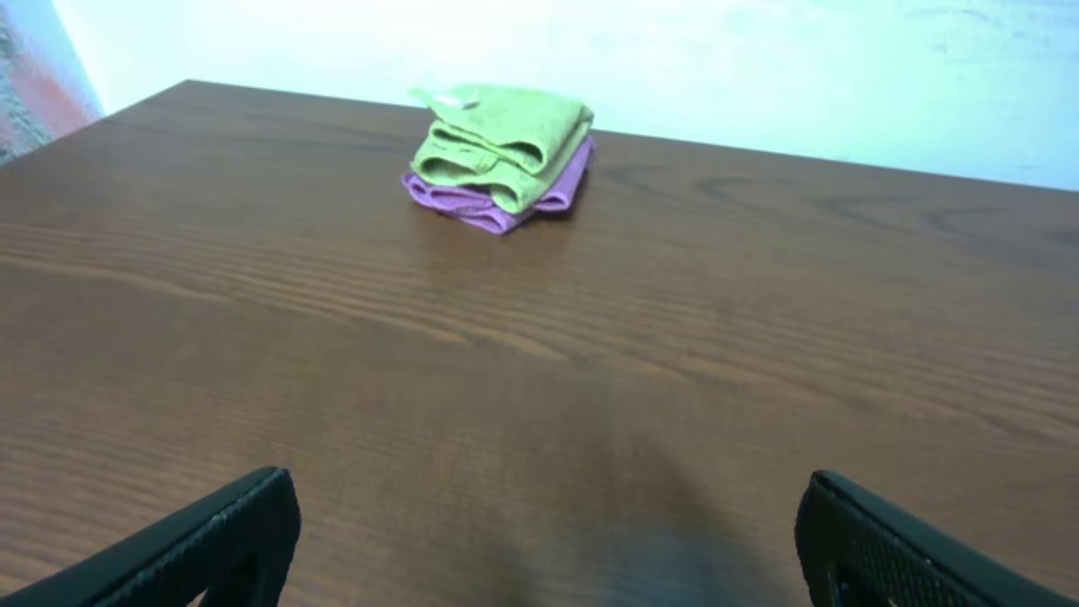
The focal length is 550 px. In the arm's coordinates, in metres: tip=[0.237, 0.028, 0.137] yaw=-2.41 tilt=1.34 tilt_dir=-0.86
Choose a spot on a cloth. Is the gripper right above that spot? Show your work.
Cloth: at (503, 140)
Where the gripper would land: below the image
Offset right in the image: about -0.025 m
Offset up in the image: about 0.338 m
Image right, in the arm's axes = (cos(yaw), sin(yaw)) = (cos(-2.41), sin(-2.41)) = (-0.744, -0.668)
Image up, in the arm's axes = (-sin(yaw), cos(yaw)) = (0.668, -0.744)
Move = offset right * image right + offset up * image up = -0.025 * (-0.744, -0.668) + 0.338 * (0.668, -0.744) = (0.244, -0.235) m
New position = tip + move = (0.237, 0.028) + (0.244, -0.235) = (0.481, -0.207) m
Distance to move = sqrt(0.244^2 + (-0.235)^2) = 0.339 m
Lined up (within 0.02 m)? 0.339 >= 0.02, so no
